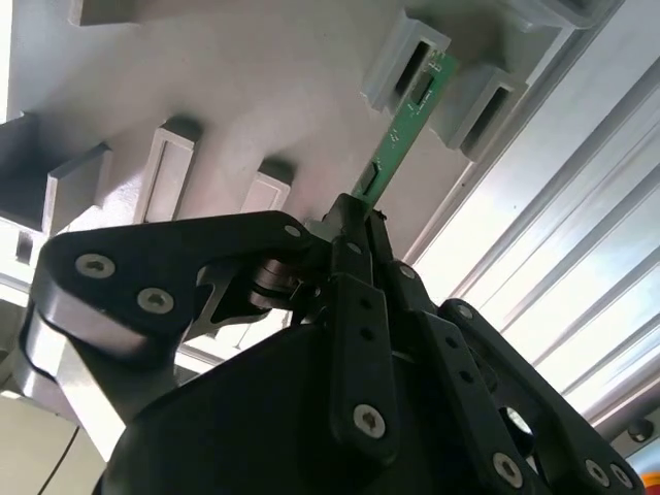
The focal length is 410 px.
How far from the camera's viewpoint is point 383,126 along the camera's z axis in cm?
18.8

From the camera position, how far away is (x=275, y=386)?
73 mm

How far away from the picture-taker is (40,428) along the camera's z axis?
126.6 cm

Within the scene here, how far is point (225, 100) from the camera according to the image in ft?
0.60

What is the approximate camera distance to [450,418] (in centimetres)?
7.5

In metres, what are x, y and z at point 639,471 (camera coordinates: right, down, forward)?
(0.206, 0.151, 0.268)

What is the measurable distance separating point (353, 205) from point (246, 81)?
0.08 m

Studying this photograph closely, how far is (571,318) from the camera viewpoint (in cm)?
25.1

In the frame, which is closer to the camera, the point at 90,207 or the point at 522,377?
the point at 522,377

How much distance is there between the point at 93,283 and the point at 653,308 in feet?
0.97

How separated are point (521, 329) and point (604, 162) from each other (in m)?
0.11

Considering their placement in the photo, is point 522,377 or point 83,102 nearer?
point 522,377

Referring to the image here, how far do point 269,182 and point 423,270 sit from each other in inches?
4.08

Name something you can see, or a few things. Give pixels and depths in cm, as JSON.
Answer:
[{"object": "grey holder tray", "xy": [207, 62], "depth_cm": 17.5}]

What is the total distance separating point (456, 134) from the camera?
0.17m

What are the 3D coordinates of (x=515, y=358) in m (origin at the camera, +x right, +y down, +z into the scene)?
(0.051, 0.031, 0.110)

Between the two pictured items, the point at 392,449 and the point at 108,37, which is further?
the point at 108,37

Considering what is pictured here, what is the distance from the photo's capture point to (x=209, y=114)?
18.7 centimetres
